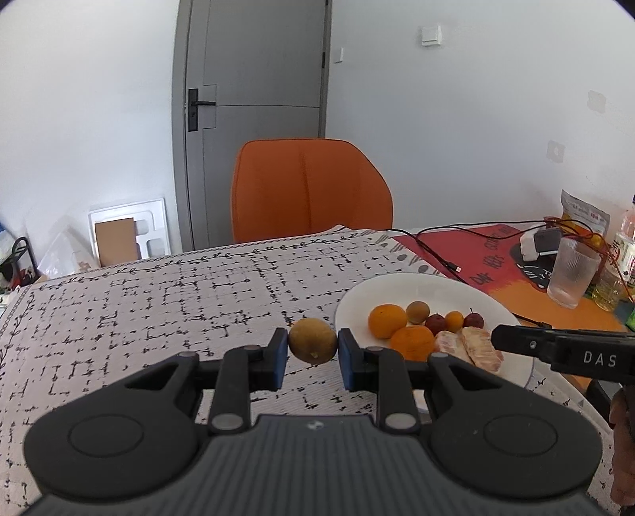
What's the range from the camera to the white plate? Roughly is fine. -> Approximately 34 cm.
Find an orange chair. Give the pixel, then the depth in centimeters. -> (310, 191), 79 cm
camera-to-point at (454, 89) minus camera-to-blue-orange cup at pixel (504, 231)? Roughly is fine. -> Blue-orange cup not found.
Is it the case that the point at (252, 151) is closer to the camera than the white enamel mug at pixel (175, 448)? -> Not in the image.
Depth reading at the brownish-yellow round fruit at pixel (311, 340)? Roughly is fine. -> Approximately 14 cm.
